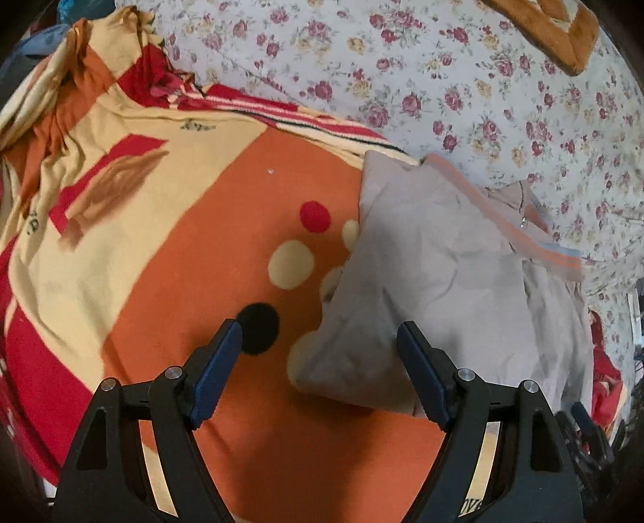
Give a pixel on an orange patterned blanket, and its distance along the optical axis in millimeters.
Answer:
(209,250), 161 millimeters

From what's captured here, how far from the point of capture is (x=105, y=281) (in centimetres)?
12.6

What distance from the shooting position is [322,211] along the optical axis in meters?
0.210

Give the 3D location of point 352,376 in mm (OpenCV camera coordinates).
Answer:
(18, 60, 121)

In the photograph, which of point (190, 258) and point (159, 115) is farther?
point (159, 115)

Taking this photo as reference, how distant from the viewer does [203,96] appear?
9.72 inches

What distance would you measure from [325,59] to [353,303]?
29.6 cm

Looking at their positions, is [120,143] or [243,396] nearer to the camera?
[243,396]

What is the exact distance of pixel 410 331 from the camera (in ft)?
0.344

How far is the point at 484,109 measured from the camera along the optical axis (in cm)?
22.5

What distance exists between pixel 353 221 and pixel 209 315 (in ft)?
0.462

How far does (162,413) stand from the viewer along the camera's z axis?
0.052m

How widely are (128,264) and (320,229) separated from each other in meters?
0.152

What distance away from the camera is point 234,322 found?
0.109m

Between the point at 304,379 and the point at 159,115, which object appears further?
the point at 159,115

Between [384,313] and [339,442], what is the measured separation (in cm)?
8.7

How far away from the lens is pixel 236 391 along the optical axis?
125 millimetres

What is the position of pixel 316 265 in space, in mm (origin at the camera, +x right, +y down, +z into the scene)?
(-2, 2, 181)
